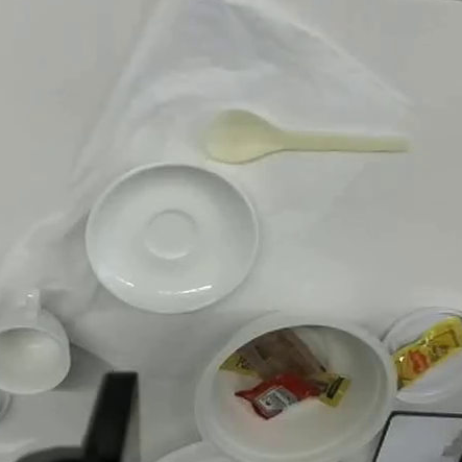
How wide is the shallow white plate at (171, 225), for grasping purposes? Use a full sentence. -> Measured across, the shallow white plate at (171, 225) comes to 12.0 centimetres.
